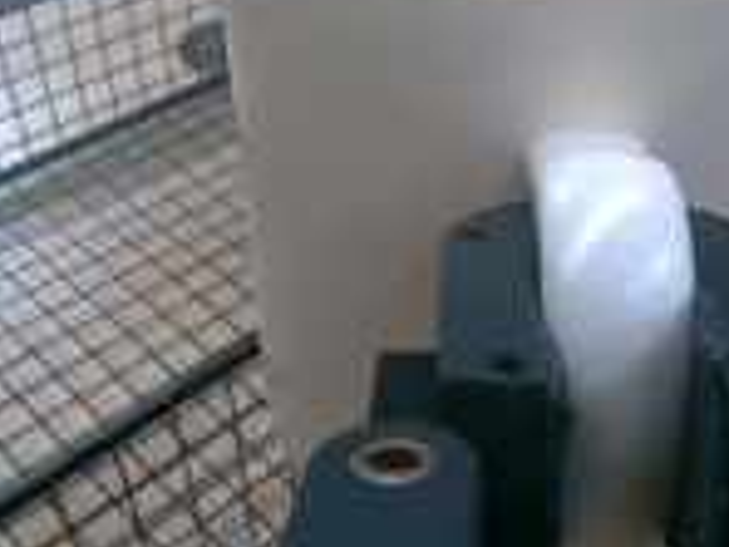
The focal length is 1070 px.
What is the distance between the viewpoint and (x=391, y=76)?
0.10 metres

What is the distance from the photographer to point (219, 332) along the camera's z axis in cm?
36.5

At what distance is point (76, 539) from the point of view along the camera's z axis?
30.7 centimetres

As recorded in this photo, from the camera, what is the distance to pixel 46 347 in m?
0.36

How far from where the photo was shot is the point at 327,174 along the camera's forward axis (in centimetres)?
10.9

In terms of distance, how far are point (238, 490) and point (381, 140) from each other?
23.2 centimetres

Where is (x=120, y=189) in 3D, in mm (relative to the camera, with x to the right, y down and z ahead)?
(-90, -32, 419)

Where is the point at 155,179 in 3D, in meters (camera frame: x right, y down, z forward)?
(-0.079, -0.036, 0.423)

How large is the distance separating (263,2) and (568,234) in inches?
1.56

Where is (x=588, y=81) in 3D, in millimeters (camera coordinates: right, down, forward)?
(20, -17, 94)

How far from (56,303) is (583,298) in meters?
0.32

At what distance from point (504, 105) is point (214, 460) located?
247 mm

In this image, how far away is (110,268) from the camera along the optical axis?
388 mm

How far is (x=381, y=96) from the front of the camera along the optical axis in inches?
3.92

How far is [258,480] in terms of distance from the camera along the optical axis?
32.0cm

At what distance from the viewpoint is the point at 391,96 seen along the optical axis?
3.90 inches
